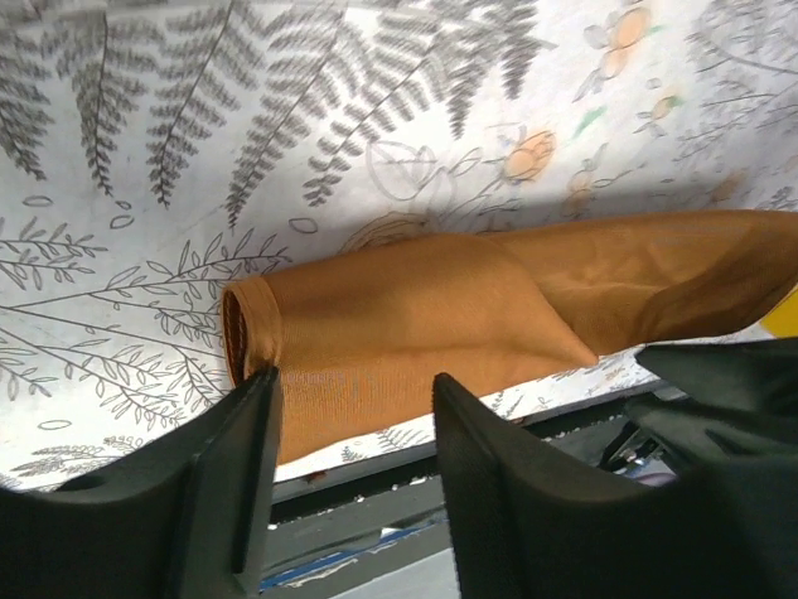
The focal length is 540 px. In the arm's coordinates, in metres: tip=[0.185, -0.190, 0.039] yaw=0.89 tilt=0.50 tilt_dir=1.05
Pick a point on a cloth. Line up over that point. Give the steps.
Cloth: at (501, 309)
Where the gripper would land: (338, 354)
Offset right in the picture ~ 0.058 m
Offset up in the picture ~ -0.007 m (measured in the arm's xy plane; from this camera angle, the point appears above the landing spot)
Picture right, in the arm's axes = (cos(yaw), sin(yaw)) = (cos(0.89), sin(0.89)) = (0.629, 0.777)
Picture up, in the arm's axes = (-sin(yaw), cos(yaw)) = (-0.777, 0.629)
Move = offset right * picture right + offset up * picture up = 0.058 * (0.629, 0.777) + (-0.007) * (-0.777, 0.629) = (0.042, 0.041) m
Target = tip + move = (0.185, -0.190) + (0.042, 0.041) = (0.227, -0.149) m
Distance to move = sqrt(0.042**2 + 0.041**2) = 0.059 m
Lined up to begin with (within 0.02 m)? 0.059 >= 0.02, so no
